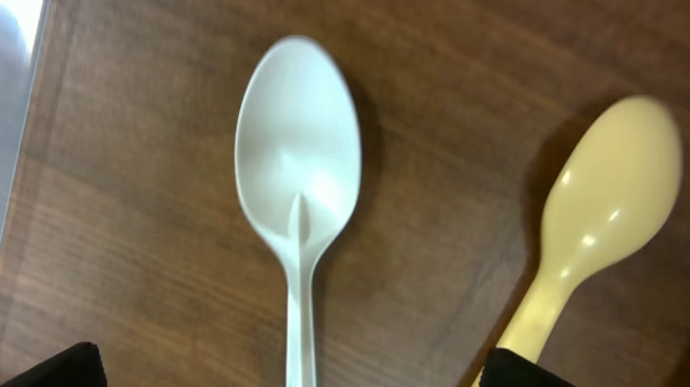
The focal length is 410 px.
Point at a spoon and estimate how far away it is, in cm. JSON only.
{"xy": [612, 195], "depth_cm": 11.3}
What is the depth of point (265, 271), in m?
0.136
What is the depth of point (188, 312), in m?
0.141
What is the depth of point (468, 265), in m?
0.131
